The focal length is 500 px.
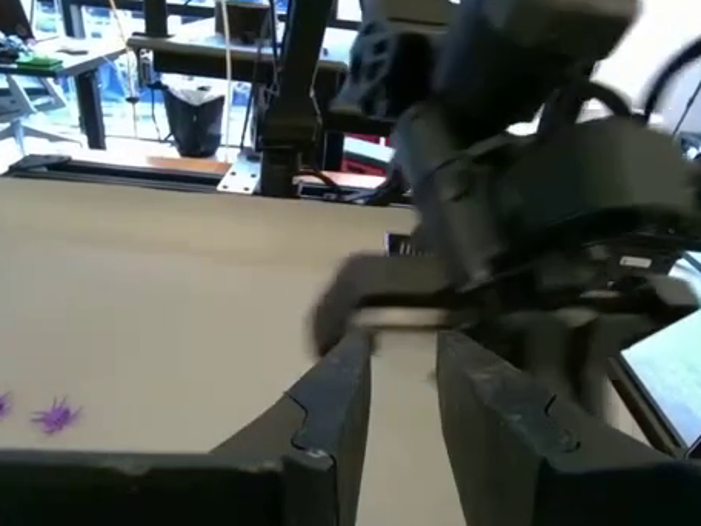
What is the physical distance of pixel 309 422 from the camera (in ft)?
0.214

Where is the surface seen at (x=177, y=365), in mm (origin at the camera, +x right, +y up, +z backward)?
(-148, -87, -421)

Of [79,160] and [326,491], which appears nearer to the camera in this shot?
[326,491]

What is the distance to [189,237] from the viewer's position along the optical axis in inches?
24.03

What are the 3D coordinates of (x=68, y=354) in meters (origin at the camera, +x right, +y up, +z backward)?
(-0.240, -0.078, -0.416)

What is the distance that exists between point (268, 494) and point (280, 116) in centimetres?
62.1

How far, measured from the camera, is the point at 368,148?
104.4cm

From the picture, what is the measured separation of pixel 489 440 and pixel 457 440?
0.64 inches

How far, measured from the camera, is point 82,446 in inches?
13.38

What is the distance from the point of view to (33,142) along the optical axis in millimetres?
2943

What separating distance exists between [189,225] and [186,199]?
0.042 m

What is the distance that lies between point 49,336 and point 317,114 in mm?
384

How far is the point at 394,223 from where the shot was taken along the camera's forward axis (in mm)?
667

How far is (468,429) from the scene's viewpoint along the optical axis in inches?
3.21

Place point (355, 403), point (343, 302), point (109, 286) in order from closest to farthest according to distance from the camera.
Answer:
point (355, 403), point (343, 302), point (109, 286)

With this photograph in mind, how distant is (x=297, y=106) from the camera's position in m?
0.611

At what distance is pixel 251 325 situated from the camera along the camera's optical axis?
18.91 inches

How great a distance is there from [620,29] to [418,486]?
297 mm

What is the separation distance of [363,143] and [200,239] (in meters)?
0.528

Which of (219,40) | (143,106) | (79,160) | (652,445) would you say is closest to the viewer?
(652,445)

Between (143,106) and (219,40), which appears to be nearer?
(219,40)

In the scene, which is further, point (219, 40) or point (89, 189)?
point (219, 40)

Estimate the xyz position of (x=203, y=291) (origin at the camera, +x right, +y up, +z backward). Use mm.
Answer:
(-154, -30, -519)
